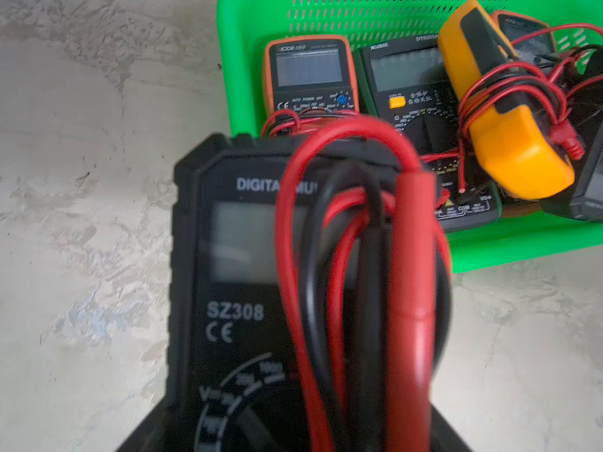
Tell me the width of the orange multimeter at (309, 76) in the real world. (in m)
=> 0.077 m
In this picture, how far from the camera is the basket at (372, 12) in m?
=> 0.271 m
